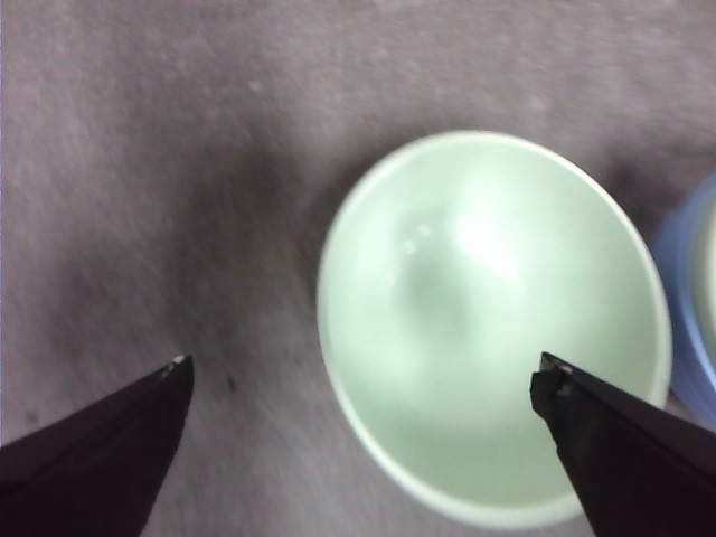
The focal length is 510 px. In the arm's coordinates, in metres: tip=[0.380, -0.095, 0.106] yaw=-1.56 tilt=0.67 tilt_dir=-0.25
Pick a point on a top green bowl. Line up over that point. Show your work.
Top green bowl: at (478, 254)
Spot straight below the gripper: (342, 382)
Error right in the picture ≈ 0.073 m
Error up in the picture ≈ 0.064 m
Picture right, in the arm's axes = (cos(yaw), sin(yaw)) = (cos(-1.56), sin(-1.56)) = (0.011, -1.000)
Picture up, in the arm's axes = (-sin(yaw), cos(yaw)) = (1.000, 0.011)
Move = error right × picture right + error up × picture up = 0.073 × (0.011, -1.000) + 0.064 × (1.000, 0.011) = (0.065, -0.072) m
New position = tip + move = (0.380, -0.095) + (0.065, -0.072) = (0.445, -0.167) m
Length of the move = √(0.065² + (-0.072)²) = 0.097 m
Lined up to begin with (within 0.02 m)? 0.097 ≥ 0.02, so no
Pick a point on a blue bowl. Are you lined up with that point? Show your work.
Blue bowl: at (675, 246)
Spot straight below the gripper: (342, 382)
Error right in the picture ≈ 0.148 m
Error up in the picture ≈ 0.060 m
Picture right, in the arm's axes = (cos(yaw), sin(yaw)) = (cos(-1.56), sin(-1.56)) = (0.011, -1.000)
Picture up, in the arm's axes = (-sin(yaw), cos(yaw)) = (1.000, 0.011)
Move = error right × picture right + error up × picture up = 0.148 × (0.011, -1.000) + 0.060 × (1.000, 0.011) = (0.062, -0.147) m
New position = tip + move = (0.380, -0.095) + (0.062, -0.147) = (0.442, -0.242) m
Length of the move = √(0.062² + (-0.147)²) = 0.160 m
Lined up (within 0.02 m)? 0.160 ≥ 0.02, so no
